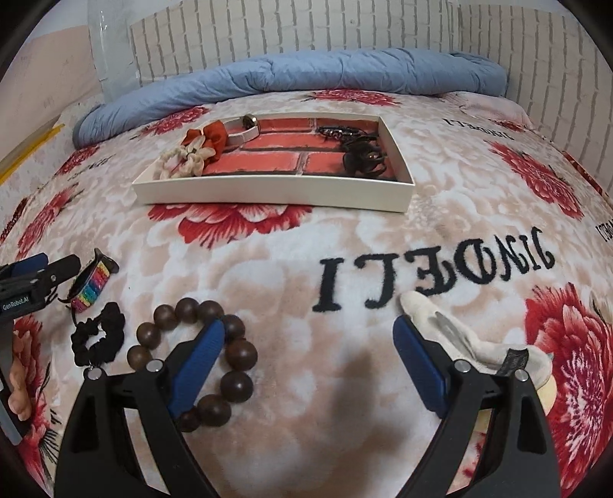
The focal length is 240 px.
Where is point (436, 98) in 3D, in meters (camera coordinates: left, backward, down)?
(-0.501, -0.674, -0.593)

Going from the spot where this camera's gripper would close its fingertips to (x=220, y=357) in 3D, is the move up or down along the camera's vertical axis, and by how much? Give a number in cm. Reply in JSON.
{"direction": "down", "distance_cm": 3.1}

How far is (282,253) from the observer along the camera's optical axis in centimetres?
19.4

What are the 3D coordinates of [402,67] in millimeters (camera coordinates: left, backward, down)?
(-346, -615, -668)

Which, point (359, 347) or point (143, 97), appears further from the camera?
point (143, 97)

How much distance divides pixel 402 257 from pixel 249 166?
224 millimetres

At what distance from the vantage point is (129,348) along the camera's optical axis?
11.8 cm

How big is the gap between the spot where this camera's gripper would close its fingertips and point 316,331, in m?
0.022

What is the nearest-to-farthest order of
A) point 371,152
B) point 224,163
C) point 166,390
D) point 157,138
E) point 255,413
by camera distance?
1. point 166,390
2. point 255,413
3. point 371,152
4. point 224,163
5. point 157,138

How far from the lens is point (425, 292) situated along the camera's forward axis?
0.525 feet

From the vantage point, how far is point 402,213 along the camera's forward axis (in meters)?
0.223

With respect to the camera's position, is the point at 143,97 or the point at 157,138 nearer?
the point at 157,138

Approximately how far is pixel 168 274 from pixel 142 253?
54 mm

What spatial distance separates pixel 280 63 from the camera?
2.126ft

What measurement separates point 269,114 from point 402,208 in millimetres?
309

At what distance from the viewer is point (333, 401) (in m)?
0.111

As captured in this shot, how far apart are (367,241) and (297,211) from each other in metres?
0.077

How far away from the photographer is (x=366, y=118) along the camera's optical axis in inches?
14.24

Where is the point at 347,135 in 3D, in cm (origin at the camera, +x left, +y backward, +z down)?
(-6.2, -33.3, -17.9)

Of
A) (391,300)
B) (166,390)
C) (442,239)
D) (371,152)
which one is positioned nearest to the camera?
(166,390)

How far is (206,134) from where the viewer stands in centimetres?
29.9

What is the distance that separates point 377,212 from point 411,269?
0.074 metres

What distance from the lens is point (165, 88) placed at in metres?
0.637

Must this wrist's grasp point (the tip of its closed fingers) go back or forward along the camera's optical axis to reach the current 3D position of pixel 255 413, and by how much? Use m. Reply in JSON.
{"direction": "back", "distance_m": 0.023}

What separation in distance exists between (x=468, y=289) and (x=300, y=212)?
0.168m

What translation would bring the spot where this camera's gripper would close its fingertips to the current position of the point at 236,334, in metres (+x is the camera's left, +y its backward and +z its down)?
(0.044, -0.004, 0.014)
